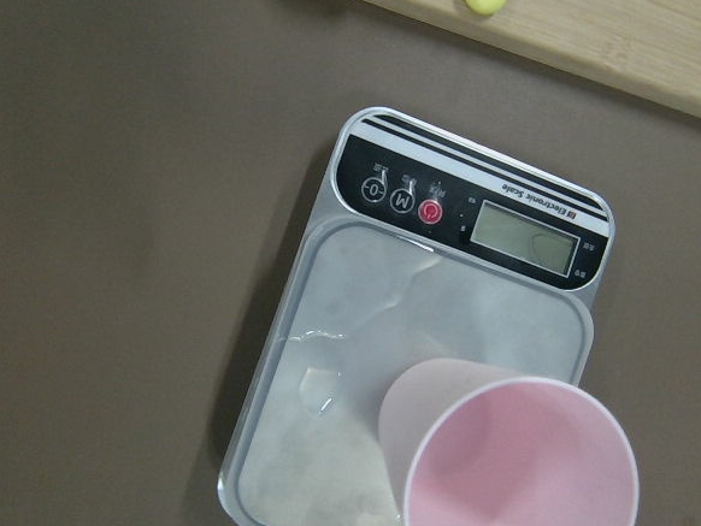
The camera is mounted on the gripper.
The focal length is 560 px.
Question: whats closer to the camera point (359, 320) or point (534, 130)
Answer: Point (359, 320).

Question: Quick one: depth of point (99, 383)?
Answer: 11 inches.

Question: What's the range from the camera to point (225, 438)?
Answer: 11 inches.

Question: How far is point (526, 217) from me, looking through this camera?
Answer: 11 inches.

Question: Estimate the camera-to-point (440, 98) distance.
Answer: 11 inches.

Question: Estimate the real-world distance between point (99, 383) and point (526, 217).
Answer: 9 inches.

